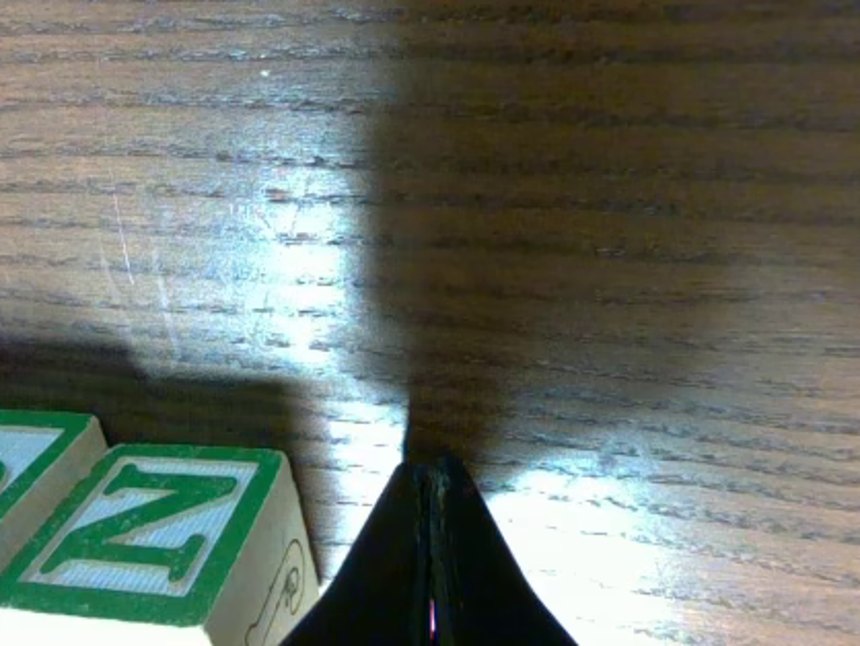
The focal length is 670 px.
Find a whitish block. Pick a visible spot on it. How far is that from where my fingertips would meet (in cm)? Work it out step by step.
Where the fingertips would meet: at (422, 518), depth ~ 9.5 cm
Whitish block: at (167, 556), depth ~ 8.1 cm
Forward = object depth - fingertip depth = 8.1 - 9.5 = -1.4 cm
Right of the fingertips ~ -3.1 cm
Down from the fingertips ~ 0.0 cm
Straight-line distance = sqrt(forward**2 + right**2 + down**2) = sqrt((-1.4)**2 + (-3.1)**2 + 0.0**2) = 3.4 cm
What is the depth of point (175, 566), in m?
0.080
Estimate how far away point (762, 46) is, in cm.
6.4
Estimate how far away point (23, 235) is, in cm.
8.7
